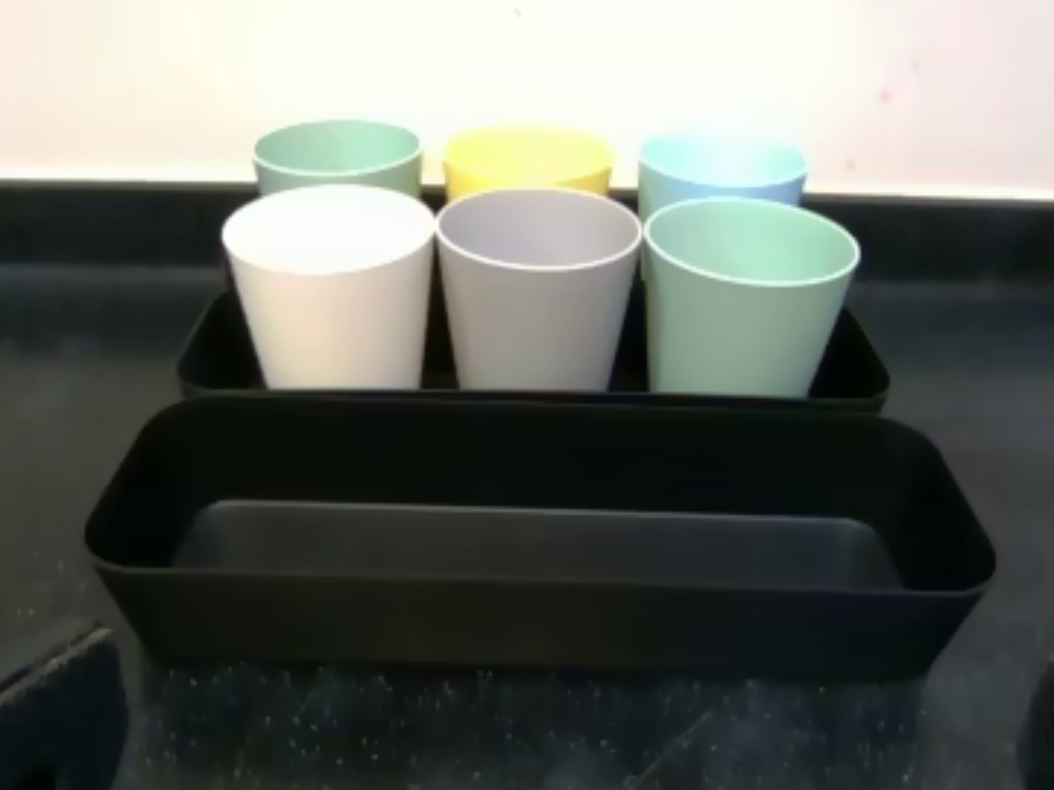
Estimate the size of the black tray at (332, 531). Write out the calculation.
Real span: about 26.0 cm
Edges: (89, 522), (990, 546)
Apparent span = sqrt((990 - 89)^2 + (546 - 522)^2) = 901 px
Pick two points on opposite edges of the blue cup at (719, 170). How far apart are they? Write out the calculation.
Real span: about 7.4 cm
Edges: (638, 180), (804, 160)
Apparent span = sqrt((804 - 638)^2 + (180 - 160)^2) = 167 px
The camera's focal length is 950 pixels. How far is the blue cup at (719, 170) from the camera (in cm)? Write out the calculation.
Depth = focal length * real span / apparent span = 950 * 7.4 / 167 = 42.1 cm
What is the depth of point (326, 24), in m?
0.45
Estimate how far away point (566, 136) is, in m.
0.43
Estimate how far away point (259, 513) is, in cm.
34.2
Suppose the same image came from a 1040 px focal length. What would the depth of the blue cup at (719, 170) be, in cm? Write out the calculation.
Depth = focal length * real span / apparent span = 1040 * 7.4 / 167 = 46.1 cm
